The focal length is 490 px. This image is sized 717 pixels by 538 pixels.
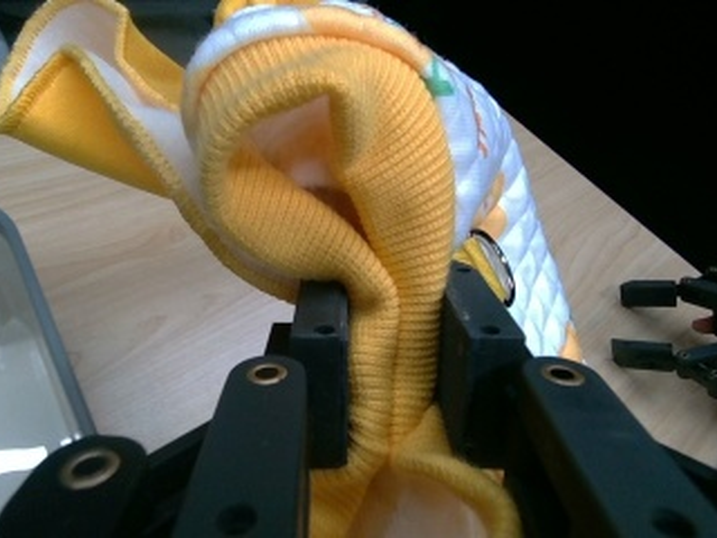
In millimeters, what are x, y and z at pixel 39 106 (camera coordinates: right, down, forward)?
(-62, -31, 91)

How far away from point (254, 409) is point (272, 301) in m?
0.267

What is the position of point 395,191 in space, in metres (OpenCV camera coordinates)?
(0.006, -0.013, 0.081)

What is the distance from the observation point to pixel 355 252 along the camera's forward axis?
87 millimetres

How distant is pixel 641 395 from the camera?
369 mm

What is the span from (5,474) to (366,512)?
22.0 cm

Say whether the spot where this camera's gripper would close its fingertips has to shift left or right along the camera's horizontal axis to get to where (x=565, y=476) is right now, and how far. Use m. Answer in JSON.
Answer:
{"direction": "right", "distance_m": 0.019}

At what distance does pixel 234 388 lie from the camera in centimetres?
6.6

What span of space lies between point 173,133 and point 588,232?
462 mm

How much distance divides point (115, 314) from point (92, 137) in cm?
21.9

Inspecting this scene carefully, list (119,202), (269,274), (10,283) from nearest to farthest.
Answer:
(269,274), (10,283), (119,202)

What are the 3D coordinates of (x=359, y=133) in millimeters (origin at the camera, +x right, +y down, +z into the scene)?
(0, -21, 77)

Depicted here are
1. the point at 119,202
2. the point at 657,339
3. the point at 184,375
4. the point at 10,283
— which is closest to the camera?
the point at 10,283

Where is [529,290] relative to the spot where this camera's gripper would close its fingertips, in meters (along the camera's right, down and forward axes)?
(0.038, -0.002, 0.010)

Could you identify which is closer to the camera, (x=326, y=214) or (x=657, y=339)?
(x=326, y=214)

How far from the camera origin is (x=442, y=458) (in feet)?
0.264

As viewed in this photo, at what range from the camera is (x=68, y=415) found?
0.243 metres

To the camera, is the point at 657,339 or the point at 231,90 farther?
the point at 657,339

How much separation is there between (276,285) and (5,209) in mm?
306

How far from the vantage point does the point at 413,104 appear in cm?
7.9

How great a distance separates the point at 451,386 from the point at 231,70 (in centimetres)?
6.3

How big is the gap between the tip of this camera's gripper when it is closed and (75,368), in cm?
22.5

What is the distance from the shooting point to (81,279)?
295 millimetres

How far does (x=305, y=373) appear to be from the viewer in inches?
2.97

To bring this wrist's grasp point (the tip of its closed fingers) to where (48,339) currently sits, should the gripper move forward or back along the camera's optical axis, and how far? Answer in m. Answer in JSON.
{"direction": "forward", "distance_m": 0.066}

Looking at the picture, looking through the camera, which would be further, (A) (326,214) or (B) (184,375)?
(B) (184,375)

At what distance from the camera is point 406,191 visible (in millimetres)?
81
